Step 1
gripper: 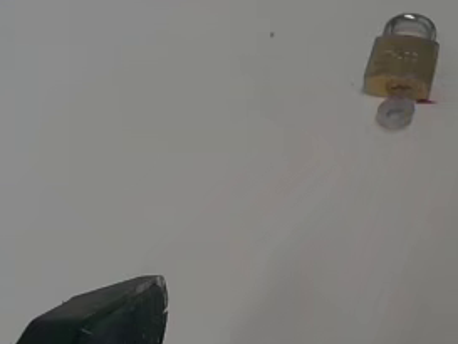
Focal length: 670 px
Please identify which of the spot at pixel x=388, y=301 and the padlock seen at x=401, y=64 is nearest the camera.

That would be the spot at pixel x=388, y=301.

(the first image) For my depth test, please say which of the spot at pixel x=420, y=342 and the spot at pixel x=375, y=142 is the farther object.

The spot at pixel x=375, y=142 lies farther out.

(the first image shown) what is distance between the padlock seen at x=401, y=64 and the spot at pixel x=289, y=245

Just about 7.8 cm.

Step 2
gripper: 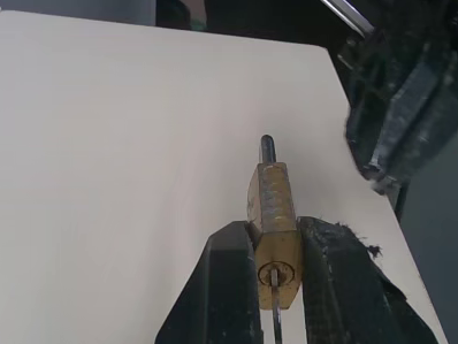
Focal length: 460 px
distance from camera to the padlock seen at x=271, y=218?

The depth is 9.1 cm.

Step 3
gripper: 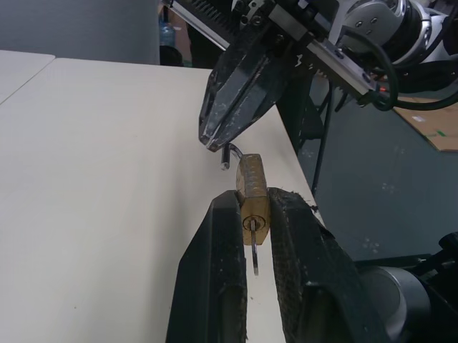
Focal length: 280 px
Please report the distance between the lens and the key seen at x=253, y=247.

Estimated at 10.5 cm.

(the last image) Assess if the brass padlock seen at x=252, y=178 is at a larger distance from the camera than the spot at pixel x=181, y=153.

no

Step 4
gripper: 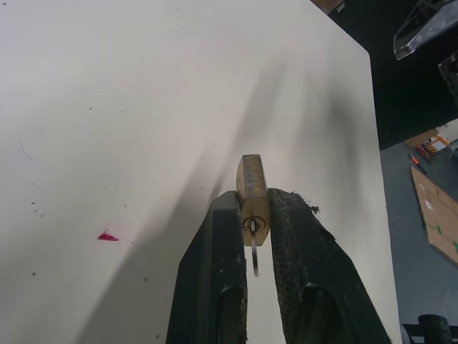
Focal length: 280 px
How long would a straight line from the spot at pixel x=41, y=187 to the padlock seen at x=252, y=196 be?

Roughly 7.7 cm in a straight line.

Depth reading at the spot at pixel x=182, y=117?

Close to 15.9 cm.

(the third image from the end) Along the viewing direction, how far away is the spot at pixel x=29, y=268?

I'd say 23.9 cm.

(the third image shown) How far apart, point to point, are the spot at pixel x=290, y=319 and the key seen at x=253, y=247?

Close to 4.0 cm.

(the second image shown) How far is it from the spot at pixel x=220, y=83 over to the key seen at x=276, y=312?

I'd say 35.0 cm.

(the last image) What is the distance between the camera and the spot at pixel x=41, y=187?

It's 10.2 cm away.

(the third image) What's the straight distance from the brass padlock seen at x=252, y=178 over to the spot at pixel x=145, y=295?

approx 14.8 cm

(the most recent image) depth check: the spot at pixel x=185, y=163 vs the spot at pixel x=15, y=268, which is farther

It's the spot at pixel x=185, y=163.

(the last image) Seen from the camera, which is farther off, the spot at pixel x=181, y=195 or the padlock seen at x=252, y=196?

the spot at pixel x=181, y=195

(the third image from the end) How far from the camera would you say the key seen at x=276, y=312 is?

The camera is 10.3 cm from the key seen at x=276, y=312.

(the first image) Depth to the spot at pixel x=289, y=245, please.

The depth is 19.2 cm.

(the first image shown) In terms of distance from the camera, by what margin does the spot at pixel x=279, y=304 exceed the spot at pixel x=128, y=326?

Close to 9.1 cm.

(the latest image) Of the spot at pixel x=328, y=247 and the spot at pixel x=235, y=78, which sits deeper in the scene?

The spot at pixel x=235, y=78 is further.

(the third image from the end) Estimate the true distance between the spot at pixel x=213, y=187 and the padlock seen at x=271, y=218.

Close to 22.0 cm.

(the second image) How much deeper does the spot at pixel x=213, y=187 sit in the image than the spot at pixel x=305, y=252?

Just about 22.1 cm.

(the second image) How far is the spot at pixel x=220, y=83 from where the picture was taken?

The spot at pixel x=220, y=83 sits about 43.3 cm away.

